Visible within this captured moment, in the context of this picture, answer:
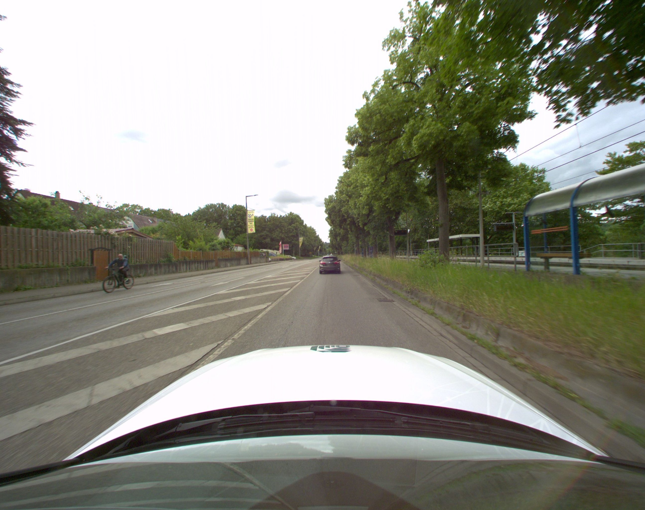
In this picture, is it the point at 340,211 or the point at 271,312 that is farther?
the point at 340,211

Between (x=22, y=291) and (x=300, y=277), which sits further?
(x=300, y=277)

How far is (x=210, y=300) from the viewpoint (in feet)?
27.1

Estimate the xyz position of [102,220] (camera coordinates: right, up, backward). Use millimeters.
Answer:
(-19175, 2828, -20602)

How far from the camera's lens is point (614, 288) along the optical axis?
10.8 feet

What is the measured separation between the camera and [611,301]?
10.6 ft

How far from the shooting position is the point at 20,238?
10826 mm

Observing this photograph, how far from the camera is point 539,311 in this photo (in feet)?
10.1

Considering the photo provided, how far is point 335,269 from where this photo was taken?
19.3 metres

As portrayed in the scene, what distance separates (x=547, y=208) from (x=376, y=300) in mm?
5589

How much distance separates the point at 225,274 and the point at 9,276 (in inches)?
461

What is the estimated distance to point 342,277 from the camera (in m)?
16.9

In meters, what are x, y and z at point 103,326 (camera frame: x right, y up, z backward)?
(-4.85, -1.57, -5.25)

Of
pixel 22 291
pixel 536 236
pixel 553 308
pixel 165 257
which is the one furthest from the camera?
pixel 536 236

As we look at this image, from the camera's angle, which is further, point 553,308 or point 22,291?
point 22,291

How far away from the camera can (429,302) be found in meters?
6.35

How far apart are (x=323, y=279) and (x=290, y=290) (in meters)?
5.34

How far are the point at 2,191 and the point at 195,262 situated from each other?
46.1 feet

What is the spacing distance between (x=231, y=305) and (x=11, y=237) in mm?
11396

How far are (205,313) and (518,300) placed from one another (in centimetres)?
670

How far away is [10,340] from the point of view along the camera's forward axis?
4.47 meters

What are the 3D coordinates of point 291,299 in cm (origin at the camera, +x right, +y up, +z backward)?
(-124, -157, -836)

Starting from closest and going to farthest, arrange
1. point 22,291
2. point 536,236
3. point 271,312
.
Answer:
point 271,312, point 22,291, point 536,236
